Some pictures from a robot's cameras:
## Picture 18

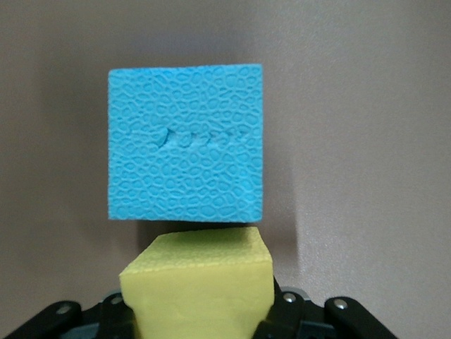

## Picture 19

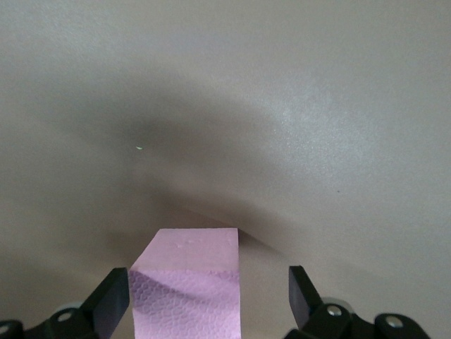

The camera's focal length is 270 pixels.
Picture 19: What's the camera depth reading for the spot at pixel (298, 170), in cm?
18.8 cm

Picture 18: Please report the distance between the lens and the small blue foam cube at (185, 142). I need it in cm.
9.8 cm

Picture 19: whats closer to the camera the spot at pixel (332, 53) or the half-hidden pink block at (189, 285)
The half-hidden pink block at (189, 285)

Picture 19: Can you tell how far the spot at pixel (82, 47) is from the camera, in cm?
18.1 cm

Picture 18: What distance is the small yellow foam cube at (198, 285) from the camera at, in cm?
10.0 cm

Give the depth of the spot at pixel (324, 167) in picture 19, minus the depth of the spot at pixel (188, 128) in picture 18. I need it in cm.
8.9 cm

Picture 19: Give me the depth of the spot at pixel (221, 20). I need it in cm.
17.5 cm

